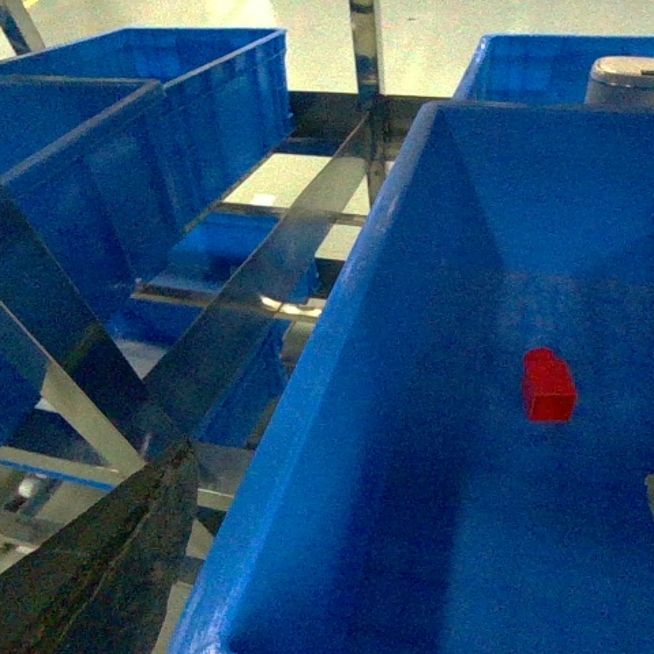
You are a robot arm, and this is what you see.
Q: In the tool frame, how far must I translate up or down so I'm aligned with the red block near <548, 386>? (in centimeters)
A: Down by 16.8 centimeters
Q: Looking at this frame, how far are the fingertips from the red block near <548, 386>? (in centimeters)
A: Around 33.4 centimeters
